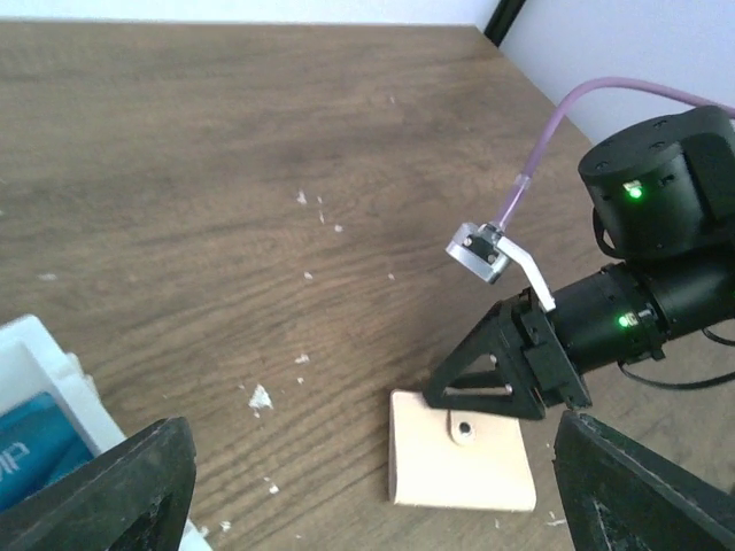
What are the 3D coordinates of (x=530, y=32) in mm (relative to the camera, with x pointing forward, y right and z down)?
(768, 272, -425)

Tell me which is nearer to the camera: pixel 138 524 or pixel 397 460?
pixel 138 524

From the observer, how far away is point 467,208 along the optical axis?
49.3 cm

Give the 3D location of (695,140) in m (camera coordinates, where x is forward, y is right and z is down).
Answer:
(0.208, 0.151, -0.065)

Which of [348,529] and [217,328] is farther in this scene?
[217,328]

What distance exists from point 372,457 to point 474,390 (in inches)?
3.89

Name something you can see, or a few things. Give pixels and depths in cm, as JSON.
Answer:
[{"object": "blue card", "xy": [24, 445], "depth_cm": 22.7}, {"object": "folded holder", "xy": [463, 468], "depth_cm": 30.5}, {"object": "box", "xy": [40, 358], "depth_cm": 20.4}]

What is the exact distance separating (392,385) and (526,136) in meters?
0.446

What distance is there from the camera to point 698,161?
8.32 inches

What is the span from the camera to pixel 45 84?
0.397 m

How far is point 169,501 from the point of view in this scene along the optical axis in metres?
0.084

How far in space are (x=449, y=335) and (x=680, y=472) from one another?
0.324m

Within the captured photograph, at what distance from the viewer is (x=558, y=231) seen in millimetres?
524

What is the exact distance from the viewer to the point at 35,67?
405mm

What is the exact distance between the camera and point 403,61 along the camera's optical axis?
63.1 cm

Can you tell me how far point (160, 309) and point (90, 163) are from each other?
0.151m

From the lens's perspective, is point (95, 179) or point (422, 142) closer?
point (95, 179)

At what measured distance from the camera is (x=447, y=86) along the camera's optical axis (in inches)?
24.86
